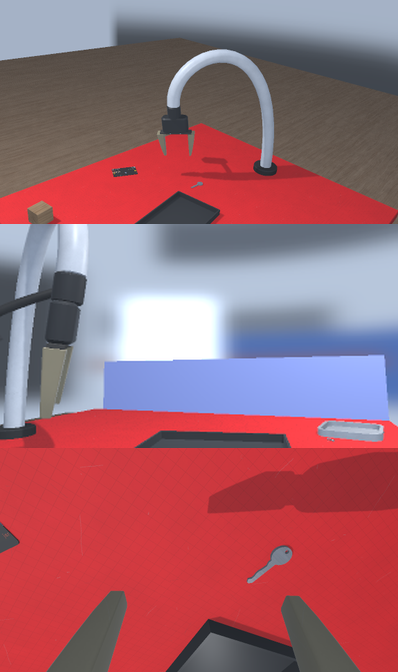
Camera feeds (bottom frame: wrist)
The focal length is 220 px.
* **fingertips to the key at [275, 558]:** 12.4 cm.
